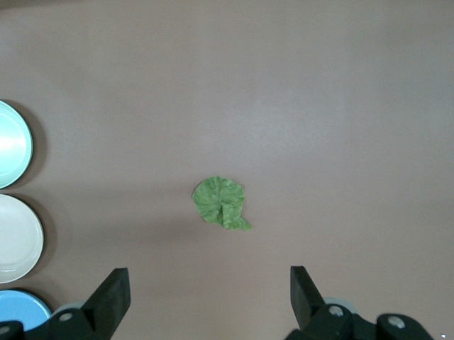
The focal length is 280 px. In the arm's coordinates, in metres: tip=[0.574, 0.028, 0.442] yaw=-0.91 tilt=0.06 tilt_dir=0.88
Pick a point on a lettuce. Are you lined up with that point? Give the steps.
Lettuce: at (221, 203)
Spot straight below the gripper: (224, 186)
Error right in the image ≈ -0.007 m
Error up in the image ≈ -0.037 m
Image right, in the arm's axes = (cos(yaw), sin(yaw)) = (cos(-0.91), sin(-0.91)) = (0.614, -0.790)
Image up, in the arm's axes = (-sin(yaw), cos(yaw)) = (0.790, 0.614)
Move = error right · image right + error up · image up = -0.007 · (0.614, -0.790) + (-0.037) · (0.790, 0.614) = (-0.034, -0.017) m
New position = tip + move = (0.574, 0.028) + (-0.034, -0.017) = (0.540, 0.011) m
Distance to move = √((-0.034)² + (-0.017)²) = 0.038 m
Lined up (within 0.02 m)? 0.038 ≥ 0.02, so no
